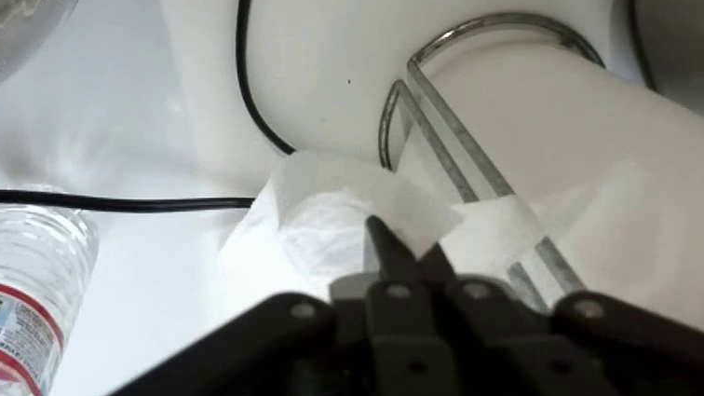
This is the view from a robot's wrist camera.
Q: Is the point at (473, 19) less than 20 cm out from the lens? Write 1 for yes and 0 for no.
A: 0
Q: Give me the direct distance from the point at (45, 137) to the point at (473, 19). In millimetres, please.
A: about 230 mm
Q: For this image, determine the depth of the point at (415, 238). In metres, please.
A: about 0.156 m
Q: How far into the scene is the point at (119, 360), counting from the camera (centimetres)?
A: about 42.5 cm
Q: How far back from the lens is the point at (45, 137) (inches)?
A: about 13.7 in
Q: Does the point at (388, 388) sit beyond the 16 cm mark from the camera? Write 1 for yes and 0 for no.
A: 0
